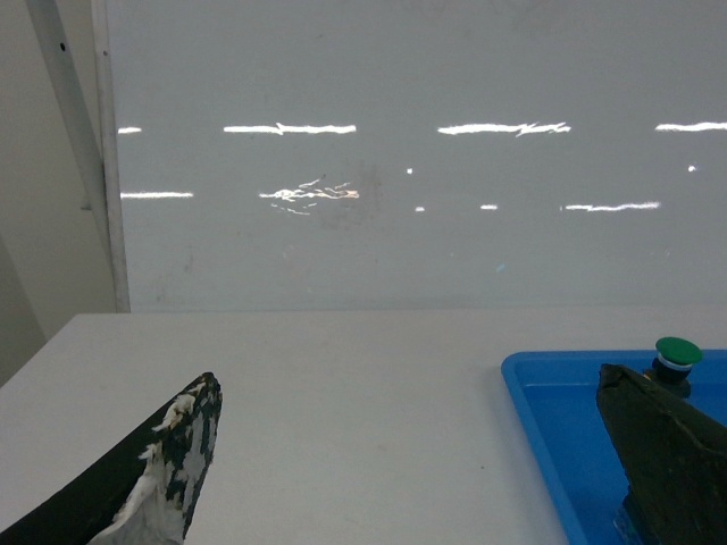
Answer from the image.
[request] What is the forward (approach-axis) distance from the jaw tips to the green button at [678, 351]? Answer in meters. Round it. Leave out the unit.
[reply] 0.25
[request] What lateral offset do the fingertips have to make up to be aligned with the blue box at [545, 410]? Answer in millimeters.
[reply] right by 169
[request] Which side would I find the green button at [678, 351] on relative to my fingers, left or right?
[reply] right
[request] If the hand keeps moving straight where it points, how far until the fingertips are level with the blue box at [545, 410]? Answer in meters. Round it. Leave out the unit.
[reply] 0.26
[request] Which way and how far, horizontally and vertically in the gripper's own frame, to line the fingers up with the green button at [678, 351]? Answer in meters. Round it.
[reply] right by 0.28, down by 0.19
